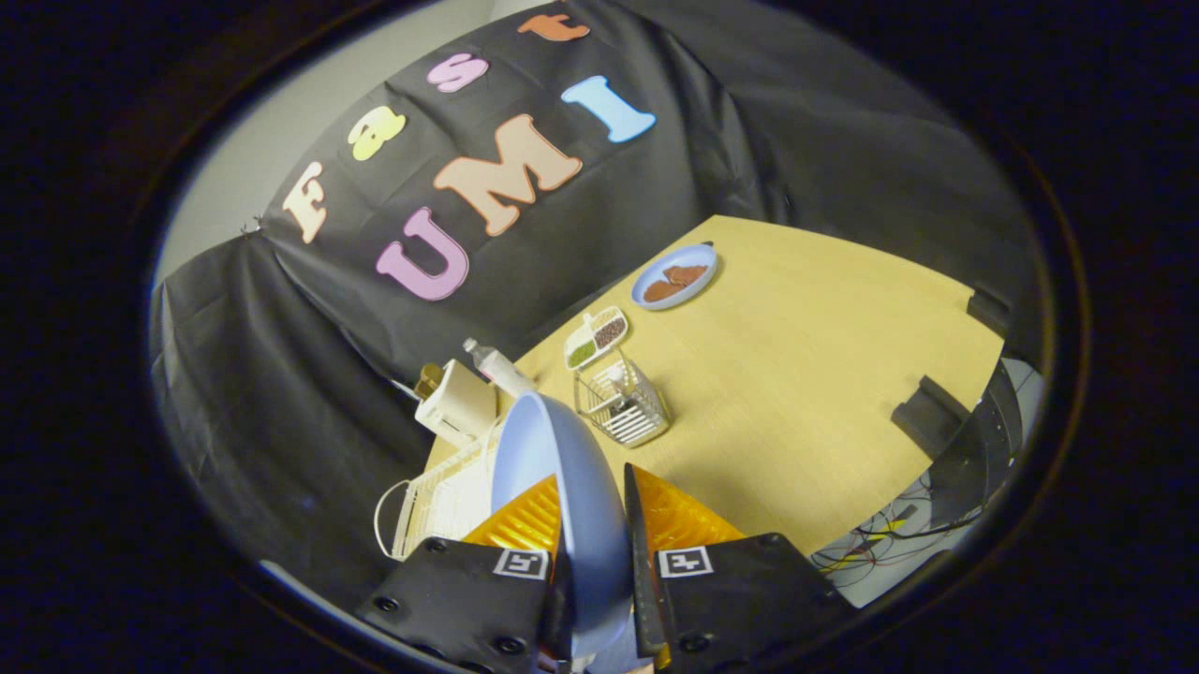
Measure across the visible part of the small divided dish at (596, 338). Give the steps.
Actual size ≈ 17.6 cm
Edge pixels: (564, 360), (624, 313)
Size in the image = √((624 − 564)² + (360 − 313)²) = 76 px
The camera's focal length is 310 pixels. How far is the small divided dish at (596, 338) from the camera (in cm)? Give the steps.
Depth = focal length × actual size ÷ size in the image = 310 × 17.6 ÷ 76 = 71.8 cm
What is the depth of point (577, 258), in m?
0.89
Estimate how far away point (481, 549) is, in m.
0.07
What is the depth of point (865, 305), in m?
0.32
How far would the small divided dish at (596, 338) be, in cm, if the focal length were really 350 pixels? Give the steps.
Depth = focal length × actual size ÷ size in the image = 350 × 17.6 ÷ 76 = 81.1 cm
